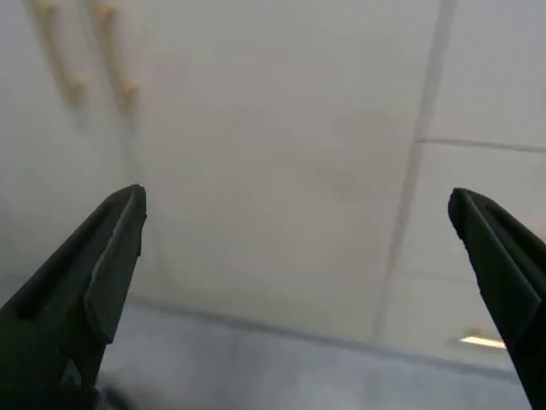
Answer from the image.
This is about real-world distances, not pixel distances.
Input: What's the straight distance from the point at [305, 135] over to the point at [129, 408]? Reply in plain English.
Output: Somewhere around 25 inches.
Input: Tell me how far into the scene the point at [477, 176] sits, measured from the camera. Reply in plain English.
Output: About 17 inches from the camera.
Input: I'm wondering how far the point at [526, 115] is from the point at [211, 382]. Reply in plain English.
Output: Best guess: 26 inches.
Input: Tell me how far it is between the point at [432, 394] and the point at [477, 176]. Reply in plain English.
Output: roughly 18 inches
Input: What's the depth to the point at [46, 24]? Reply in plain English.
Output: Approximately 17 inches.
Input: Would you say the point at [129, 408] or the point at [305, 135] is farther from the camera? Reply in plain English.
Output: Probably the point at [129, 408].
